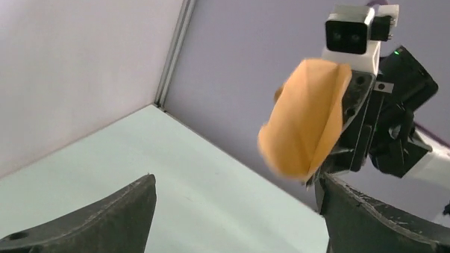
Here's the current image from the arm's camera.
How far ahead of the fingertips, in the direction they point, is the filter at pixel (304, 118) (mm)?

54 mm.

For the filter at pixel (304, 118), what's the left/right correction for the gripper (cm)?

Right by 4.4 cm.

